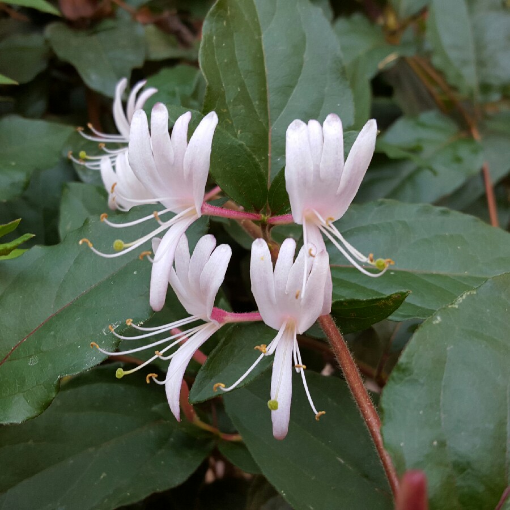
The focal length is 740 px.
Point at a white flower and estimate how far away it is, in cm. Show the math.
Location: (165, 185)
Edges: (151, 305), (182, 115)
Apparent span = sqrt((182 - 151)^2 + (305 - 115)^2) = 193 px
Physical span: about 3.0 cm
Distance from the camera = focal length * physical span / apparent span = 740 * 3.0 / 193 = 11.5 cm
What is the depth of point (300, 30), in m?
0.148
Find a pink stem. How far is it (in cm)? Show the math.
Location: (229, 213)
Edges: (202, 208), (261, 218)
Apparent span = sqrt((261 - 202)^2 + (218 - 208)^2) = 60 px
Physical span: about 1.0 cm
Distance from the camera = focal length * physical span / apparent span = 740 * 1.0 / 60 = 12.3 cm
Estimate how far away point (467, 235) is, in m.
0.148
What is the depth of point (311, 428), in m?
0.134
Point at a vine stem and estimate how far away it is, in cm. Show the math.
Location: (359, 395)
Edges: (325, 315), (396, 493)
Apparent span = sqrt((396 - 325)^2 + (493 - 315)^2) = 192 px
Physical span: about 3.1 cm
Distance from the camera = focal length * physical span / apparent span = 740 * 3.1 / 192 = 11.9 cm
